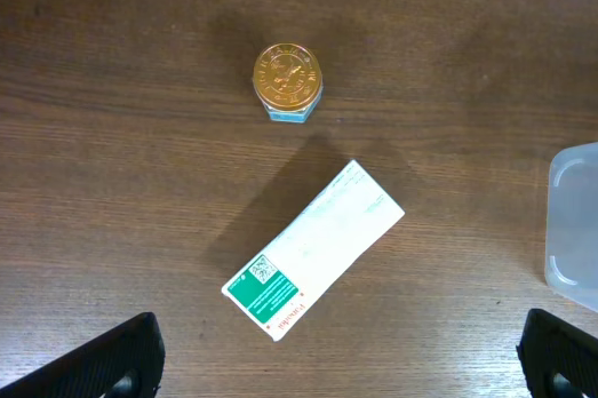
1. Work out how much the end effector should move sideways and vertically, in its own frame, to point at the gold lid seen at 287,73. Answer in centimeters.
left 3.4 centimeters, up 4.3 centimeters
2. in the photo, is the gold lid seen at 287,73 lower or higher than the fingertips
higher
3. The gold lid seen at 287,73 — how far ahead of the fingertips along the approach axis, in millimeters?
around 157 millimeters
